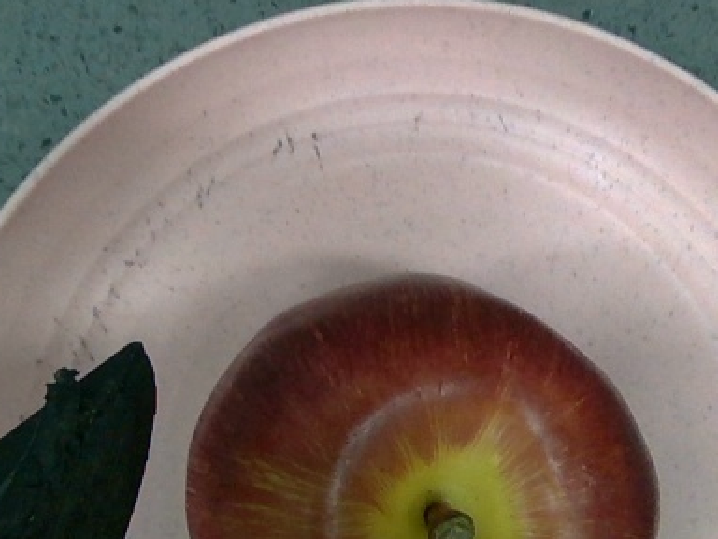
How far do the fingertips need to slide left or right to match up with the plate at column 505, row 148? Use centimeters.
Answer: 2 to the right
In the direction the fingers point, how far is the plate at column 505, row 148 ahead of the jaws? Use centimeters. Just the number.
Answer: 11
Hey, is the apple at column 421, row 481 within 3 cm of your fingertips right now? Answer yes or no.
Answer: yes
